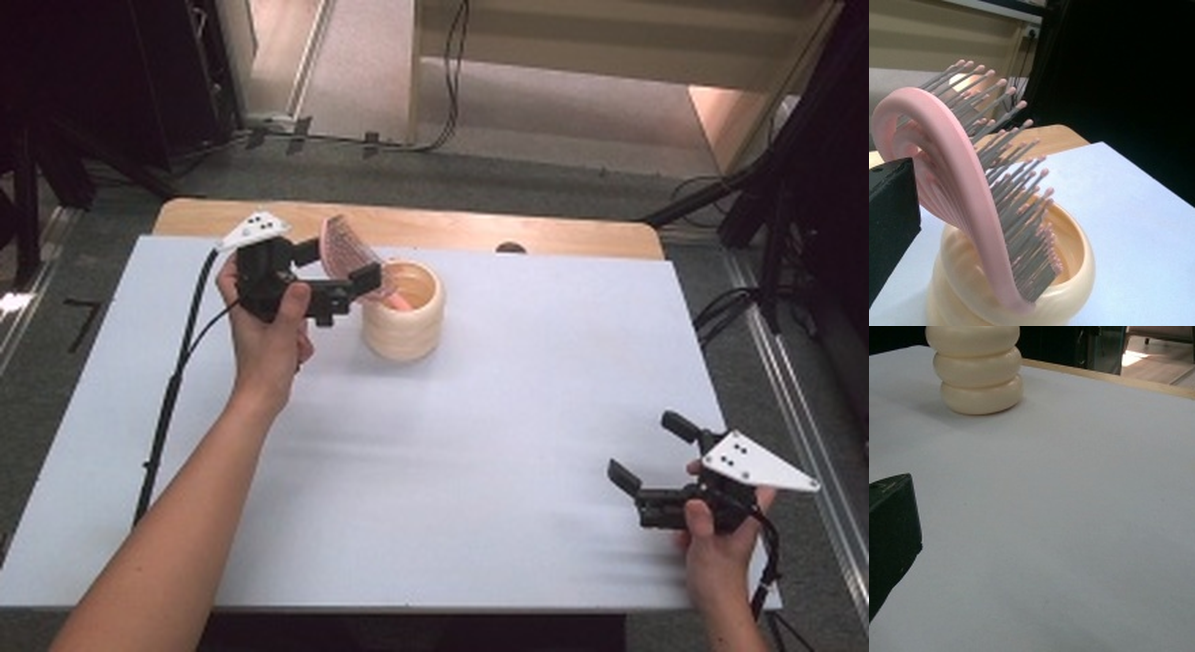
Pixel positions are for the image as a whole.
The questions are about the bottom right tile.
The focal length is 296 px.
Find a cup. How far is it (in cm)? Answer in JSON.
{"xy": [978, 370], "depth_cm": 31.5}
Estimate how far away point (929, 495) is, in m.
0.231
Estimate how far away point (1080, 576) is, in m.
0.167
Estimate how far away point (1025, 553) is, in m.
0.182
